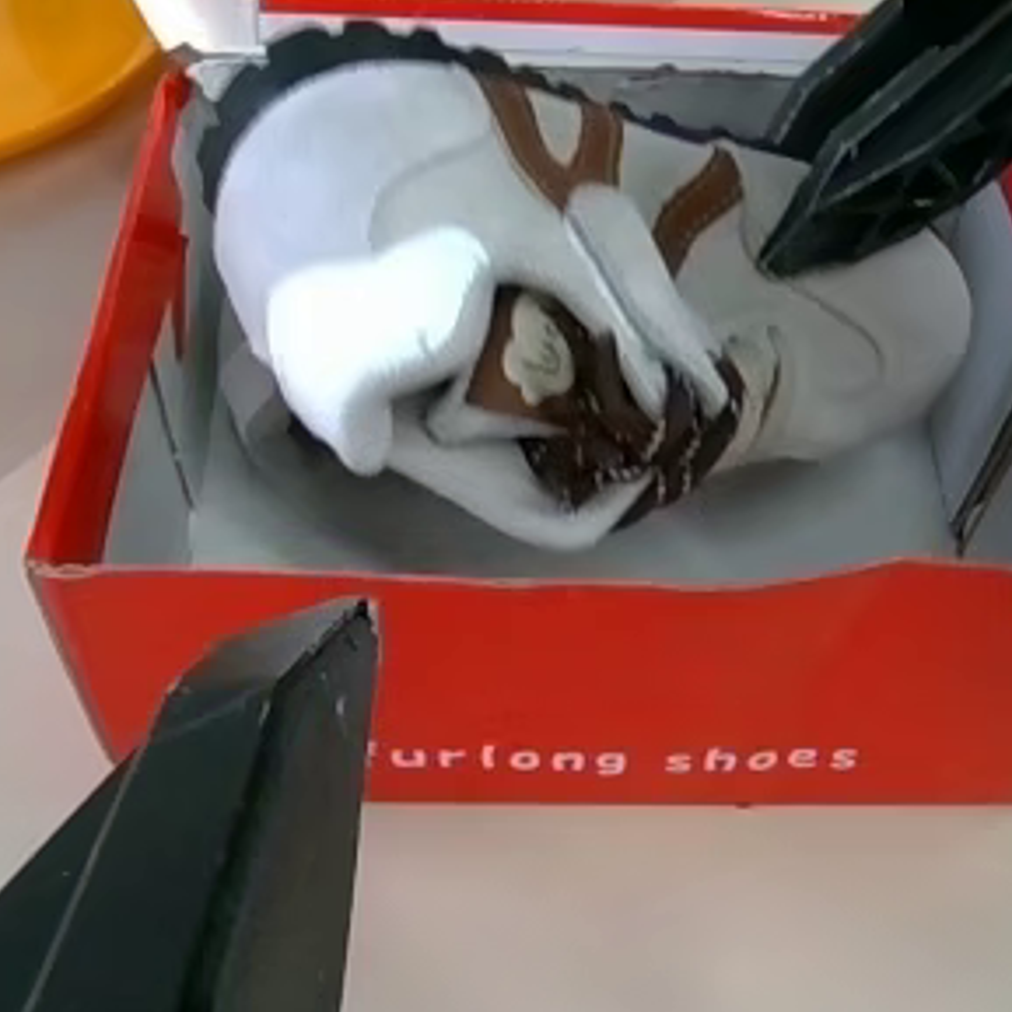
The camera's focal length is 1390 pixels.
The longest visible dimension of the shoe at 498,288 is 150 mm.
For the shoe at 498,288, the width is 81 mm.
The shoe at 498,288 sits 240 mm from the camera.
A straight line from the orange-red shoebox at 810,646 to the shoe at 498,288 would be 82 mm long.
